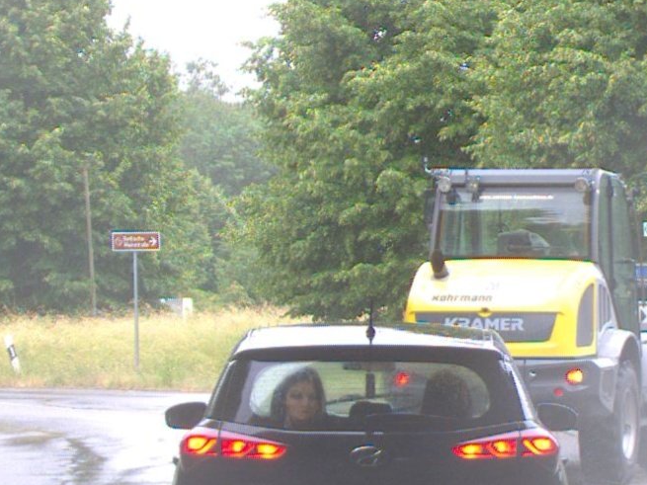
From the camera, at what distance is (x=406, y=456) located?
13406mm

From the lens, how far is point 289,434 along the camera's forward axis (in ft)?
44.6

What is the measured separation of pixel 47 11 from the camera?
78.3m

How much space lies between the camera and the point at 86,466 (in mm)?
13396

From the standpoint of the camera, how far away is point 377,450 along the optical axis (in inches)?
525

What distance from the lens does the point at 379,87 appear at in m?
61.5

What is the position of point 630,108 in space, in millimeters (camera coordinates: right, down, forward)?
(4594, -1998, 50586)

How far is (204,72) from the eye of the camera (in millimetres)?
79418

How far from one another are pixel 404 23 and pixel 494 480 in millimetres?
49003

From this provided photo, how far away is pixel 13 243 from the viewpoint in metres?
76.4

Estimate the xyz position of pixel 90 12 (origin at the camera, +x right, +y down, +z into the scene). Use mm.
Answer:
(-5290, -5191, 77227)

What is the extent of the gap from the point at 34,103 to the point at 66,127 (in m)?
1.01

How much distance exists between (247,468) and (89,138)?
62.7 meters

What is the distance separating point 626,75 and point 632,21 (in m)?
1.30

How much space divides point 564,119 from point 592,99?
8.51 feet

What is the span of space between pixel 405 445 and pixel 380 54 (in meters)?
47.8

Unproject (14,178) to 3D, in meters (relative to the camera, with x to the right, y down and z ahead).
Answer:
(-7.09, -1.45, 78.00)

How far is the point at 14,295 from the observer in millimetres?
76572
